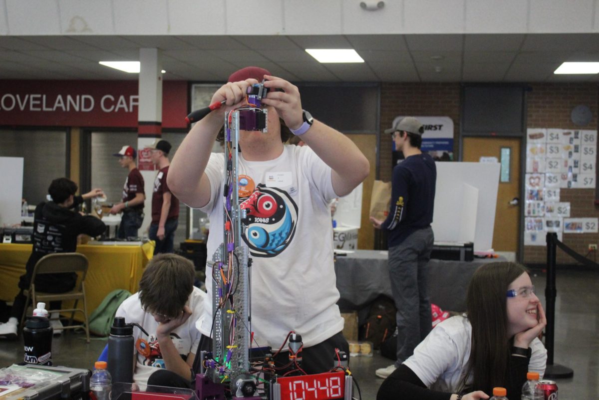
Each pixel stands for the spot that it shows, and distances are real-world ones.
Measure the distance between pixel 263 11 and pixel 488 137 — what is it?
4753mm

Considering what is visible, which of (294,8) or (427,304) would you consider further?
(294,8)

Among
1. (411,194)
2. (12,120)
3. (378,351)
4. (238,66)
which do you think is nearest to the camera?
(411,194)

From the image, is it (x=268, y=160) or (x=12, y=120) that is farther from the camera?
(x=12, y=120)

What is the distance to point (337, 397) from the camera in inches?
53.2

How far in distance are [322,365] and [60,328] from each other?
410cm

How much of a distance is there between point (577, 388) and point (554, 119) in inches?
256

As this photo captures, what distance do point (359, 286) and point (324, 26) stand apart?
9.43 ft

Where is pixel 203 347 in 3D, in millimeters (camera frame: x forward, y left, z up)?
(1819, 262, -403)

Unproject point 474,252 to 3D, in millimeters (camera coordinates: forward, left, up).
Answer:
(5430, -1433, -427)

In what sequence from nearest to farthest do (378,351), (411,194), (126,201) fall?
(411,194) < (378,351) < (126,201)

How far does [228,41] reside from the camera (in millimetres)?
7309

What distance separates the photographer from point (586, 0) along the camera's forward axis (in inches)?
247

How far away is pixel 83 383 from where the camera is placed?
4.53ft

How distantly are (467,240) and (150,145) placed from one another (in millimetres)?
4267

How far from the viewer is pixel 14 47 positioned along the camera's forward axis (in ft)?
27.0

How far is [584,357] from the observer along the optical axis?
518 centimetres

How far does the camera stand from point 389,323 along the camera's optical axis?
5.21 m

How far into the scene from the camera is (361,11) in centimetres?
672

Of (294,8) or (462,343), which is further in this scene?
(294,8)

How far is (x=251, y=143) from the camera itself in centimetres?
179

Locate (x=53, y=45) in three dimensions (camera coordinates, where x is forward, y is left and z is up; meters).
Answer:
(7.97, 2.95, 1.85)

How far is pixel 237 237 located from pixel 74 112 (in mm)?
10710
